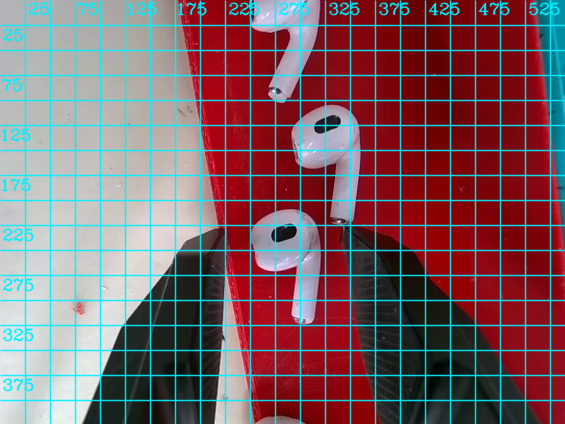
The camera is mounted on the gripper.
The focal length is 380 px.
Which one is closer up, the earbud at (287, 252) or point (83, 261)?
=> earbud at (287, 252)
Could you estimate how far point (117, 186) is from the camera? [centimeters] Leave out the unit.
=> 12.2
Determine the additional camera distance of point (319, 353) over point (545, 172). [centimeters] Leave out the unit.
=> 2.8
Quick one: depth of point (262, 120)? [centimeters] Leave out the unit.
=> 11.3
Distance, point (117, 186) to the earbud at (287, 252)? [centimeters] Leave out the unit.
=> 6.2
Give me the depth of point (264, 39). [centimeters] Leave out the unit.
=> 11.0
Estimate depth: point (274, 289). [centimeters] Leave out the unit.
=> 11.1
